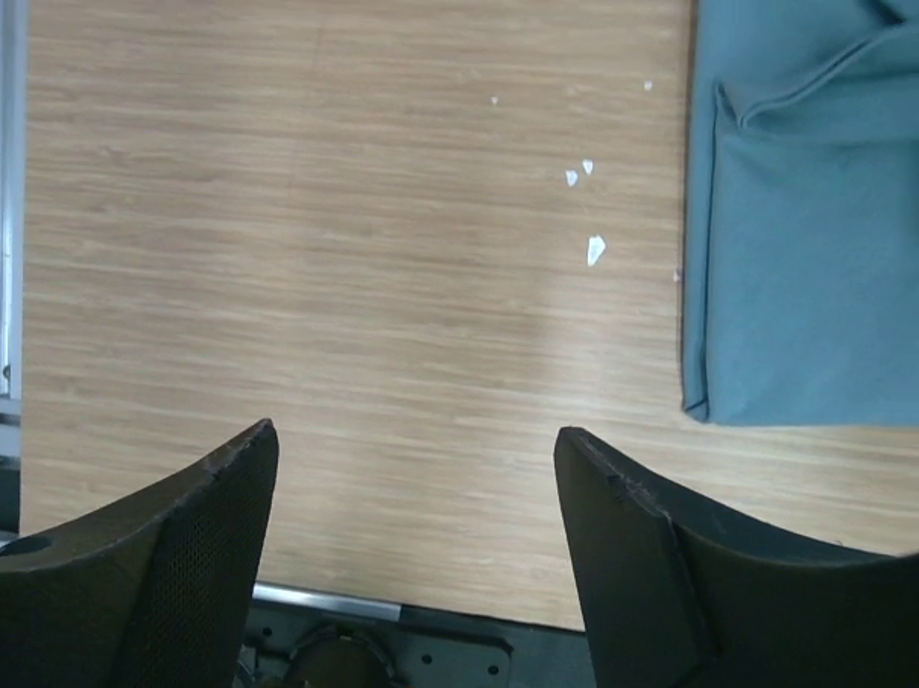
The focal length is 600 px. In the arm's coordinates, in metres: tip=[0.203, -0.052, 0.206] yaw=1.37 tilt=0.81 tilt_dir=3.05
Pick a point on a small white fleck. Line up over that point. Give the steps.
Small white fleck: at (596, 243)
Where the gripper would land: (462, 374)
Error right in the picture ~ 0.073 m
Error up in the picture ~ 0.073 m
Picture right, in the arm's axes = (cos(yaw), sin(yaw)) = (cos(1.37), sin(1.37)) = (0.199, 0.980)
Picture up, in the arm's axes = (-sin(yaw), cos(yaw)) = (-0.980, 0.199)
Move = error right * picture right + error up * picture up = 0.073 * (0.199, 0.980) + 0.073 * (-0.980, 0.199) = (-0.057, 0.086) m
Goal = tip + move = (0.203, -0.052) + (-0.057, 0.086) = (0.146, 0.034) m
Length of the move = sqrt((-0.057)**2 + 0.086**2) = 0.103 m
Lined up to begin with (within 0.02 m)? 0.103 >= 0.02, so no
